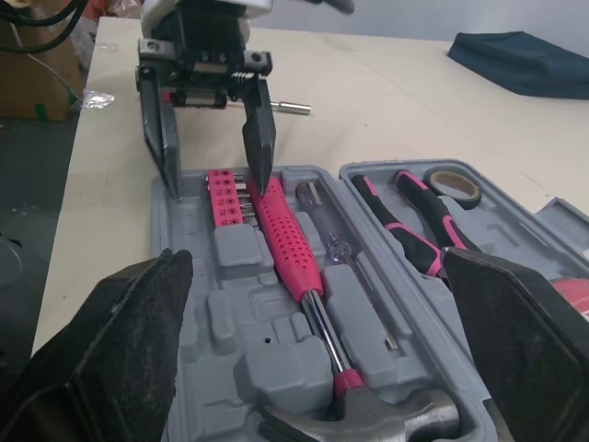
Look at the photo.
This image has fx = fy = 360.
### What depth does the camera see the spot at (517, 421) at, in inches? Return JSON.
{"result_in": 3}

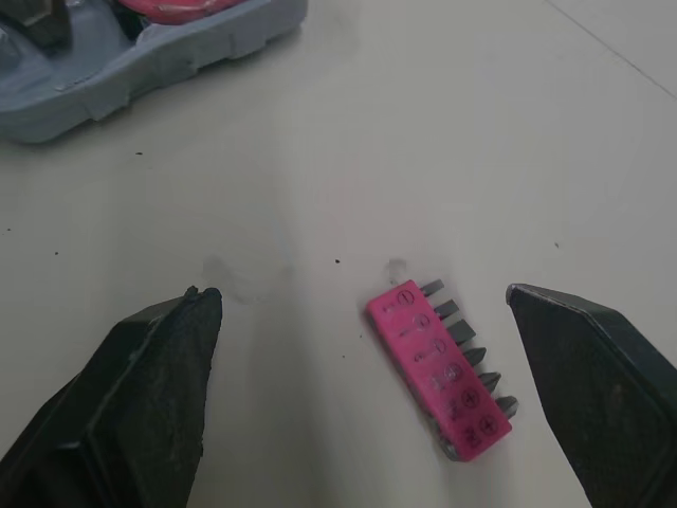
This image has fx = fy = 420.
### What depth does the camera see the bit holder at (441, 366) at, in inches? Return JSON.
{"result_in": 4}

